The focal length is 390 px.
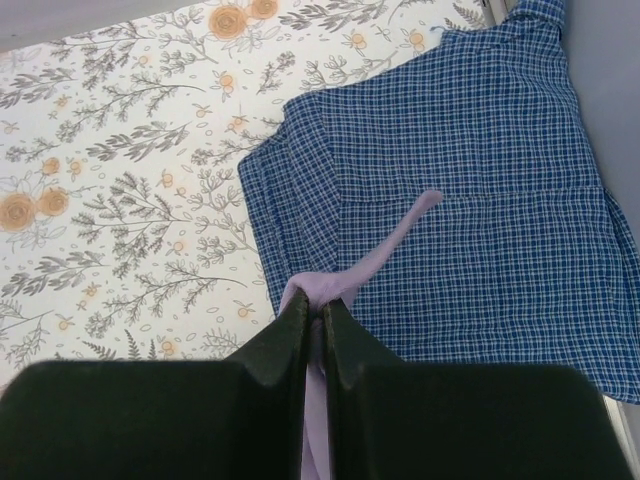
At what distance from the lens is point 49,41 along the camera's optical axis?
41.8cm

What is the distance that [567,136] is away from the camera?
0.33m

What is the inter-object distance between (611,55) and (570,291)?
0.19 m

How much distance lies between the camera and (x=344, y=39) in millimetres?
391

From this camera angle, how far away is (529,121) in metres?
0.33

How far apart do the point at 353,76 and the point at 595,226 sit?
0.833 feet

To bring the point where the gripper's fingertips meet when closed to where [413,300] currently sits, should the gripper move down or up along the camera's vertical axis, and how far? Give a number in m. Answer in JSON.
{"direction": "down", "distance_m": 0.027}

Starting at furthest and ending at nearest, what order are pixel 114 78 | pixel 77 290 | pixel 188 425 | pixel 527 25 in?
pixel 114 78, pixel 77 290, pixel 527 25, pixel 188 425

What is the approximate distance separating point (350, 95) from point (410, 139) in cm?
6.6

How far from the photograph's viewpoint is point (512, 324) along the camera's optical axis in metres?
0.32

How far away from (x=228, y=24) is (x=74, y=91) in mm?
176

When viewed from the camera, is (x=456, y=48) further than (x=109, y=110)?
No

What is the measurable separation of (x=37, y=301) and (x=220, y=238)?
192 millimetres

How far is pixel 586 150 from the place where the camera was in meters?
0.33

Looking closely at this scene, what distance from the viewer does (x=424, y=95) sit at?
338 millimetres

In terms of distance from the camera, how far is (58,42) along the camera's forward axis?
416mm

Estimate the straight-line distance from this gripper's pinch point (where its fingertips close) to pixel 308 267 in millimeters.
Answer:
202

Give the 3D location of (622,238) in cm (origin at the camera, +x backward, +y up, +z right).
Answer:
(-32.0, 0.5, 24.9)

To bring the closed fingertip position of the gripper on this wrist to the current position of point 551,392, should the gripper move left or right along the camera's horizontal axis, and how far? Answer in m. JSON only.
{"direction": "right", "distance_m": 0.021}

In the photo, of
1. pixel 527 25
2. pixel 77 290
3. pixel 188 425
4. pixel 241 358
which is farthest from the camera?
pixel 77 290

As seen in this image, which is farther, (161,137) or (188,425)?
(161,137)

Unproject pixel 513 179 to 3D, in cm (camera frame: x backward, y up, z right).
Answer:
(-33.1, 5.5, 16.4)

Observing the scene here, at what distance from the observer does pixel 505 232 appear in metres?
0.33

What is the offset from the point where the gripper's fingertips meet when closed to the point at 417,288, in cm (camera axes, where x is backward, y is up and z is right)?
(-17.8, -1.8, 8.2)

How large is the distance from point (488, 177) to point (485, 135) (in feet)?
0.12

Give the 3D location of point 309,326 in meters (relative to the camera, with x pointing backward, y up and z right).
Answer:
(-0.119, -0.025, -0.003)

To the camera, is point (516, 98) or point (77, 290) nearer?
point (516, 98)
